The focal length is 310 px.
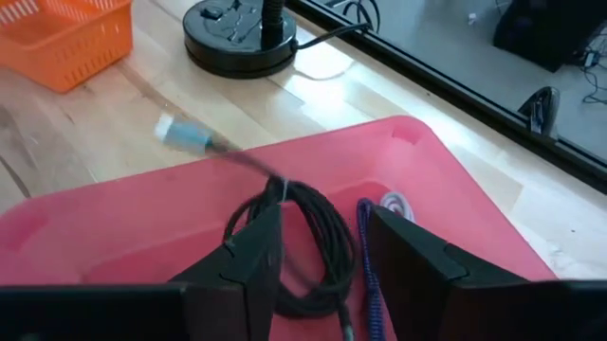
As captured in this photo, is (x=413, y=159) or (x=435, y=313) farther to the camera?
(x=413, y=159)

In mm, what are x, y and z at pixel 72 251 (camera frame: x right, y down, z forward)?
(-137, 50, 182)

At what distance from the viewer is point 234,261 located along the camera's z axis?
0.066 meters

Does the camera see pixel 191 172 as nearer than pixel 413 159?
Yes

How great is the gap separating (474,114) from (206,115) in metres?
0.279

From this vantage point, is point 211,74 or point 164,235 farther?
point 211,74

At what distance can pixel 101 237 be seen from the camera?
0.610 feet

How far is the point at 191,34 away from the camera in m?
0.317

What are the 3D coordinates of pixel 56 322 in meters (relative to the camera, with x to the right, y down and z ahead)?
(-0.027, 0.017, 0.034)

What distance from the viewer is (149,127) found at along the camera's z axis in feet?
0.892

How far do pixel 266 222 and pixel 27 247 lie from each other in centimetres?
14.7

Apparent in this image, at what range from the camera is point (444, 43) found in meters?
2.077

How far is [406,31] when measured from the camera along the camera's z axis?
2.118m

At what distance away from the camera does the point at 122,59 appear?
0.323m

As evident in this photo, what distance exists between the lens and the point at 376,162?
0.779ft

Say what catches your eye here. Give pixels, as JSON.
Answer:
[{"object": "black coiled cable", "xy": [303, 248]}]

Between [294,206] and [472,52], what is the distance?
2.290 metres

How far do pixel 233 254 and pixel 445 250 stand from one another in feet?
0.160
